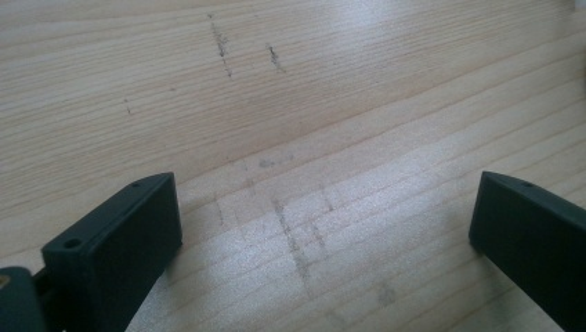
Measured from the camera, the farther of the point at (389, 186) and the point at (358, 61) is the point at (358, 61).
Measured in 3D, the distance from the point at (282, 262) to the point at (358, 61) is 9.6 cm.
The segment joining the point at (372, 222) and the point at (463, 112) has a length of 6.5 cm.
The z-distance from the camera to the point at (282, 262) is 10.2 cm.
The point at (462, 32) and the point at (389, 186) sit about 9.5 cm from each other.
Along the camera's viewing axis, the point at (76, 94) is 12.9 cm out.
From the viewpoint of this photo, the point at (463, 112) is 12.9 cm away.
